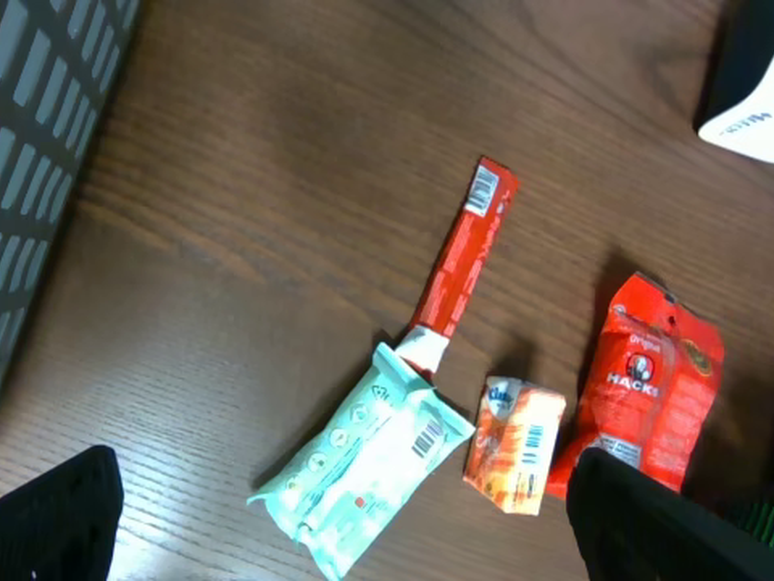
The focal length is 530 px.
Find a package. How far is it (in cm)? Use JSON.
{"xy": [653, 376], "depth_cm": 33.2}
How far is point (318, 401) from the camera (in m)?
0.341
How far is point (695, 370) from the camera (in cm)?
34.7
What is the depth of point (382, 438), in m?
0.322
